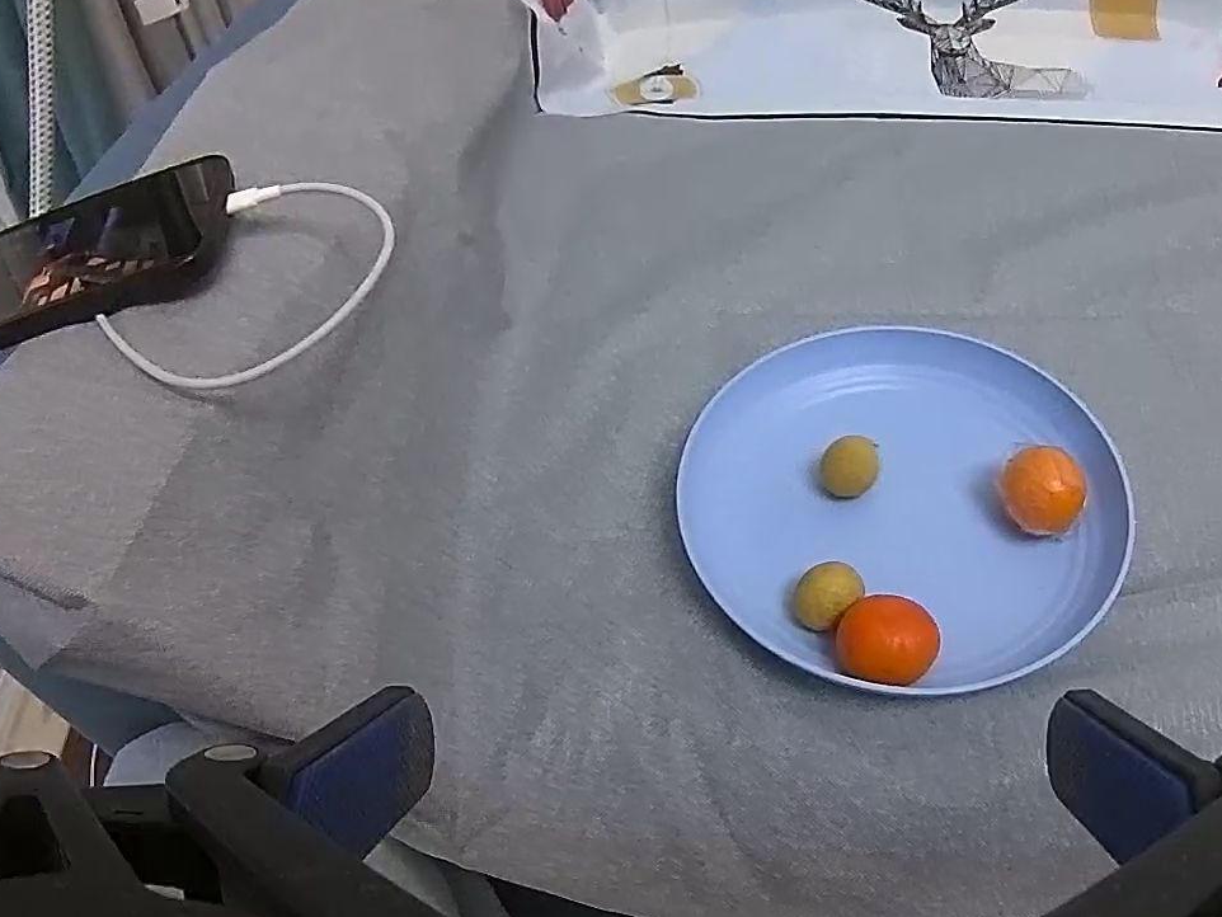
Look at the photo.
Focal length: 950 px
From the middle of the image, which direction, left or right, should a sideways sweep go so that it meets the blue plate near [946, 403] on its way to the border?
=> right
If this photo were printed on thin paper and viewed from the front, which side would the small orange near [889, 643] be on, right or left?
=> right
